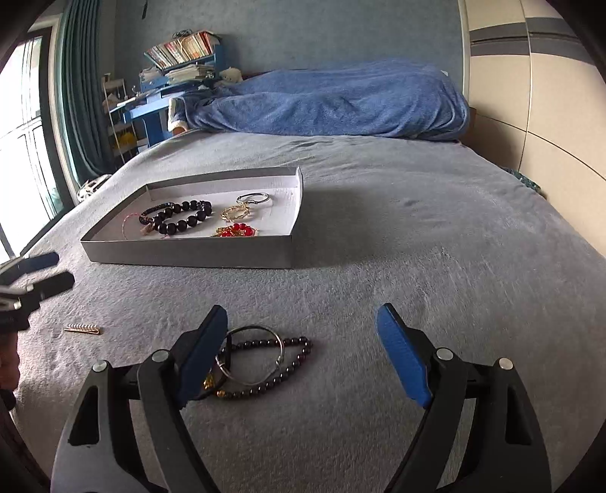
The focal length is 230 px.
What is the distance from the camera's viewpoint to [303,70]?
99.6cm

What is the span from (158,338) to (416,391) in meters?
0.182

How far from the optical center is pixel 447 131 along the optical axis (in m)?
0.719

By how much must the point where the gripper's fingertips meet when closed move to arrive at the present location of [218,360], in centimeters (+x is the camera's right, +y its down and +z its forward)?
(-5.6, 3.9, 1.0)

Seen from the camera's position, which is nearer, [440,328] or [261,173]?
[440,328]

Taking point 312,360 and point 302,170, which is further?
point 302,170

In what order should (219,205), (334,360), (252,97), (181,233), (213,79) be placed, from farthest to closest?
(213,79) > (252,97) > (219,205) > (181,233) > (334,360)

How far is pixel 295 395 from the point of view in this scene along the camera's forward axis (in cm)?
12.2

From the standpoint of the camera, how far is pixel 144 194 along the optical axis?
1.172ft

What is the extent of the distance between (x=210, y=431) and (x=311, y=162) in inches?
19.89

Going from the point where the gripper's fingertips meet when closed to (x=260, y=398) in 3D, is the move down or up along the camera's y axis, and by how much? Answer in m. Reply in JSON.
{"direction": "down", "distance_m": 0.055}

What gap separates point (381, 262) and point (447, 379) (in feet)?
0.558

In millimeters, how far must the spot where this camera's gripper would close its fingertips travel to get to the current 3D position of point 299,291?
66

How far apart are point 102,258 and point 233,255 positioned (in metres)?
0.196

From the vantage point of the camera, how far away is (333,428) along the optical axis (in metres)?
0.103

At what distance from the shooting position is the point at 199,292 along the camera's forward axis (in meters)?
0.196

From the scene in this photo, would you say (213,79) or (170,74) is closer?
(170,74)

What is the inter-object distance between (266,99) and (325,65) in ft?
2.794

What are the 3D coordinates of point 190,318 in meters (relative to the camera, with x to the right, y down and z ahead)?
(-0.091, 0.058, 0.172)

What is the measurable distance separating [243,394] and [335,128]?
3.101 ft

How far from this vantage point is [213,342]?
0.295ft

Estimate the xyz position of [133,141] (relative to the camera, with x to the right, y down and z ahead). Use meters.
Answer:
(-1.624, -1.046, 1.666)

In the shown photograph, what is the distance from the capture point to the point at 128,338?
0.150m

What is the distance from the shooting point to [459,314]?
158mm

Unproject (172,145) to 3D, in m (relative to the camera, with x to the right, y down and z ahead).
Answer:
(-0.499, -0.404, 0.747)

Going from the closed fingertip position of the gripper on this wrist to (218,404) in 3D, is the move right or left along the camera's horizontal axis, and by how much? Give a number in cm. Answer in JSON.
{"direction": "left", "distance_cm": 5.2}

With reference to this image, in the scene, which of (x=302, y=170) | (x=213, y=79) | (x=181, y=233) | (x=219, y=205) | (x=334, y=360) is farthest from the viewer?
(x=213, y=79)
